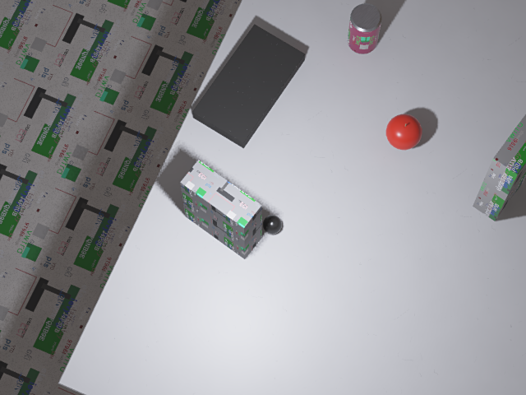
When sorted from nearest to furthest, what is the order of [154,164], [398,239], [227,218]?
[227,218]
[398,239]
[154,164]

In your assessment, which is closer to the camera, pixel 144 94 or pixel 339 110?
pixel 339 110

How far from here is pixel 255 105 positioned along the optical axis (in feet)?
10.61

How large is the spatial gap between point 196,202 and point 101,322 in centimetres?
32.8

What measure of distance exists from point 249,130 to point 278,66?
15.9 centimetres

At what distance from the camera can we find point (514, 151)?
115.19 inches

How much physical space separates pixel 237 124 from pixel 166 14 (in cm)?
111.1

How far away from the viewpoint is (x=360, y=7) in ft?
10.53

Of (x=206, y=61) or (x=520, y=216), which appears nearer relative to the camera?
(x=520, y=216)

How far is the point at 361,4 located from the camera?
321.5 cm

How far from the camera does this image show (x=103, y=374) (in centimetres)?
308.4

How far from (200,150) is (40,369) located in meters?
0.98

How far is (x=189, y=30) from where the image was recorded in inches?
166.72

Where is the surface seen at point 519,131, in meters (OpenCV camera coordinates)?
(0.494, -0.127, 2.939)

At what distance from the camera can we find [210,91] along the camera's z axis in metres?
3.24

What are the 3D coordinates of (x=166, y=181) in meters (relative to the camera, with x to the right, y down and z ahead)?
(-0.203, -0.034, 3.216)

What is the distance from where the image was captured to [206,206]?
3.00m

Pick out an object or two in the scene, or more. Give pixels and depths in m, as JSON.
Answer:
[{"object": "ball", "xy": [272, 224], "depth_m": 3.145}]
